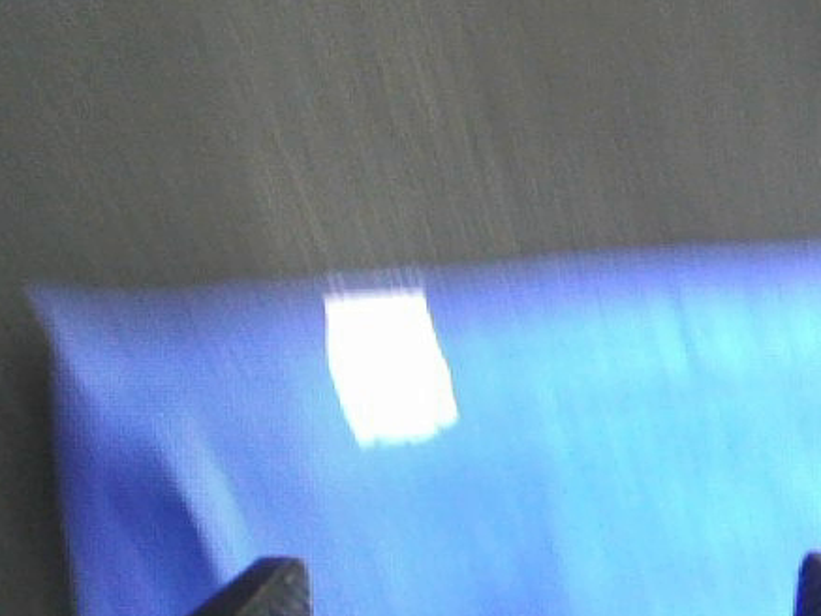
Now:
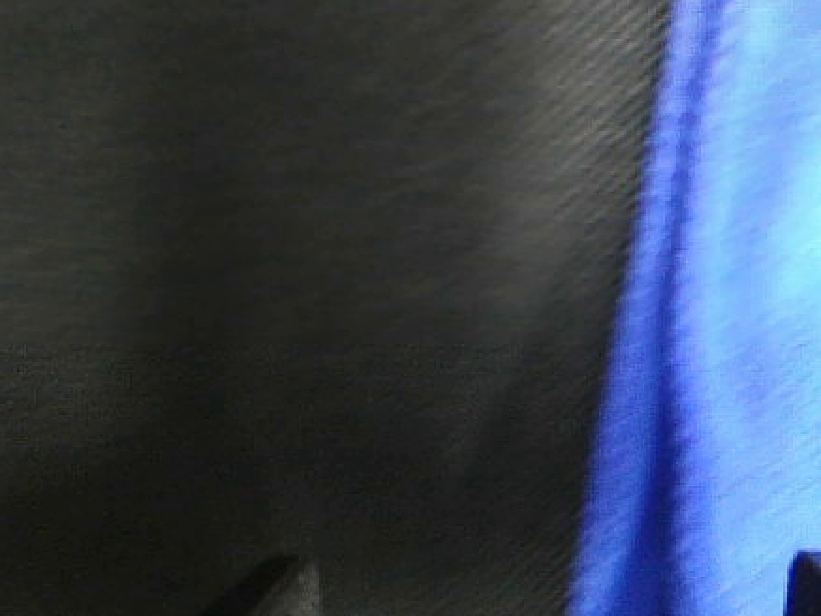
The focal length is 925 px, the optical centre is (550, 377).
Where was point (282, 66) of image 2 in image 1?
out of view
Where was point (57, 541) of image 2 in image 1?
out of view
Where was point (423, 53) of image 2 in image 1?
out of view
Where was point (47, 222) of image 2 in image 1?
out of view
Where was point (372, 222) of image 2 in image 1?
out of view
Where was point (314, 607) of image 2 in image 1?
on the gripper
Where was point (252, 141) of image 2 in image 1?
out of view
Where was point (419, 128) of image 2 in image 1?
out of view
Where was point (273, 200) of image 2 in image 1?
out of view
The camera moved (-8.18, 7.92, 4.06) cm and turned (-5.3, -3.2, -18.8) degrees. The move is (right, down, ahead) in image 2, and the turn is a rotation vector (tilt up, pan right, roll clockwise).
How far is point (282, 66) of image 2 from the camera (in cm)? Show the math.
In image 1: out of view, so can't triangulate
Depth by eye ≈ 11.7 cm
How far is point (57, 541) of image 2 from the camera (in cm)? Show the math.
In image 1: out of view, so can't triangulate
Depth by eye ≈ 11.6 cm
